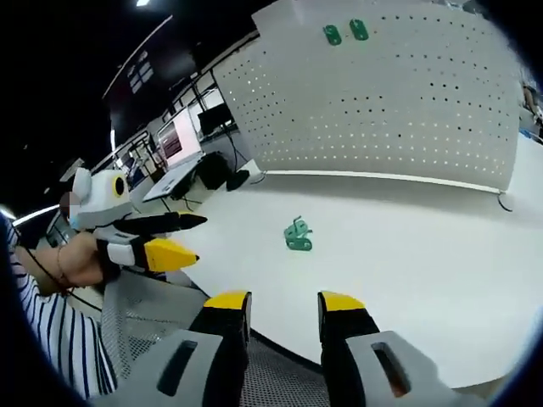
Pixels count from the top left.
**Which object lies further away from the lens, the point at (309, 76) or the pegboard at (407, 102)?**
The point at (309, 76).

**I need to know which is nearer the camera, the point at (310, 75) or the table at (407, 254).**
The table at (407, 254).

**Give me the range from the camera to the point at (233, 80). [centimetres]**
Approximately 36.9 centimetres.

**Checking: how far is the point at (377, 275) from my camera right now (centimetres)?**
Approximately 20.5 centimetres.

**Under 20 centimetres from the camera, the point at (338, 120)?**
No.

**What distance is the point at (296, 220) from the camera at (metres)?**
Approximately 0.350 metres.

